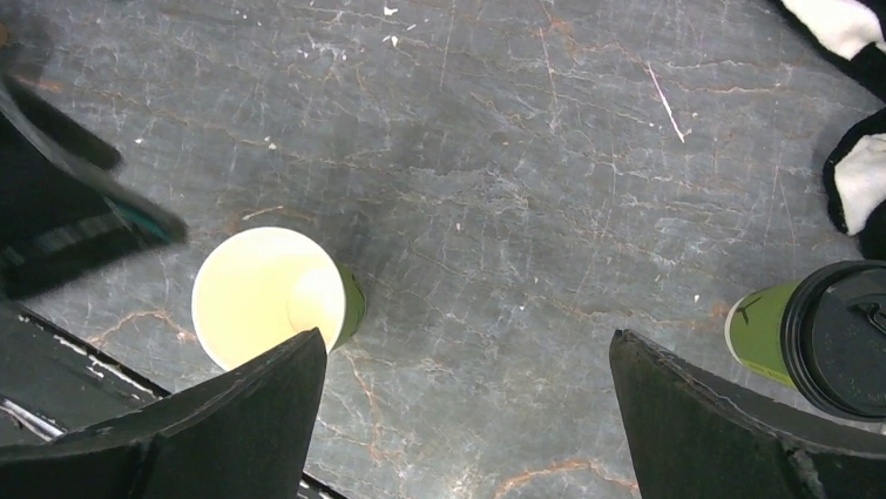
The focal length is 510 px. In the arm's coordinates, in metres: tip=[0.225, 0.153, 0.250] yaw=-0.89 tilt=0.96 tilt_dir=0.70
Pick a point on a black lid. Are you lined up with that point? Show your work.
Black lid: pixel (877, 343)
Where the gripper would land if lowered vertically: (478, 329)
Offset right in the image ≈ 0.215 m
Offset up in the image ≈ -0.006 m
Image right, in the arm's axes = (cos(yaw), sin(yaw)) = (cos(-0.89), sin(-0.89)) = (0.629, -0.777)
Image up, in the arm's axes = (-sin(yaw), cos(yaw)) = (0.777, 0.629)
Move = offset right · image right + offset up · image up = 0.215 · (0.629, -0.777) + (-0.006) · (0.777, 0.629) = (0.131, -0.171) m
Target = tip + move = (0.225, 0.153) + (0.131, -0.171) = (0.356, -0.018) m
Length of the move = √(0.131² + (-0.171)²) = 0.215 m
Lined up (within 0.02 m)? 0.215 ≥ 0.02, so no
